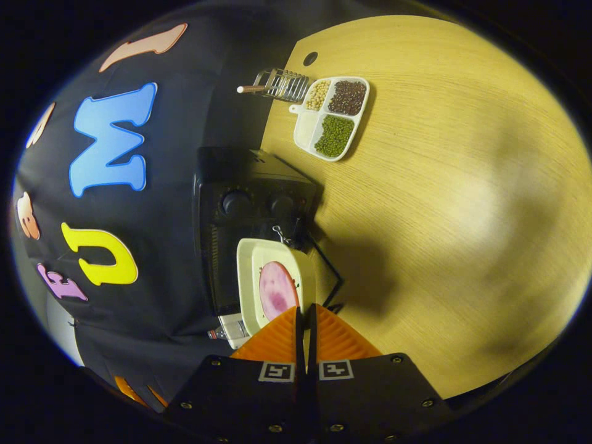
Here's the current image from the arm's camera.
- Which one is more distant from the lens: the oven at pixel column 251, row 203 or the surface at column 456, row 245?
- That would be the oven at pixel column 251, row 203.
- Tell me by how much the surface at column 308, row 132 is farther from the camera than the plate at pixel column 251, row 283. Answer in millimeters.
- About 65mm.
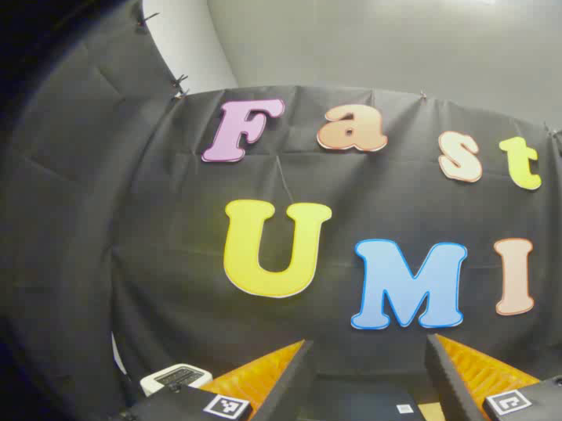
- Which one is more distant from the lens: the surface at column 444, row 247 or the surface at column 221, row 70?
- That would be the surface at column 221, row 70.
